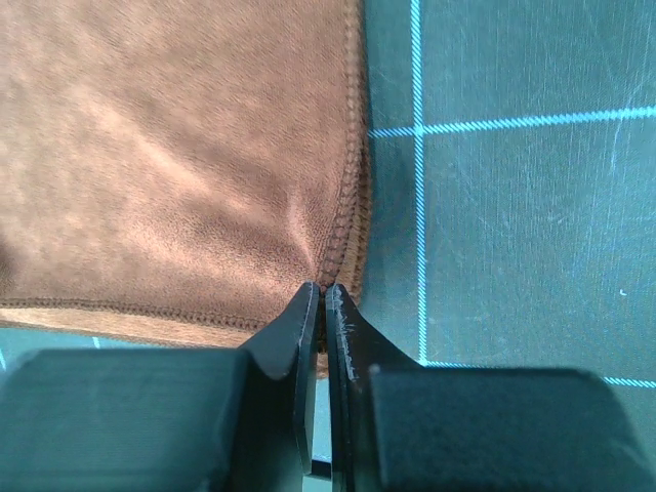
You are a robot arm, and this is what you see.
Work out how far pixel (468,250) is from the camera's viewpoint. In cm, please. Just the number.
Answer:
17.1
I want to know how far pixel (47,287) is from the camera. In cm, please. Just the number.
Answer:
24.9
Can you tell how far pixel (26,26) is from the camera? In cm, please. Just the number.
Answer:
20.1
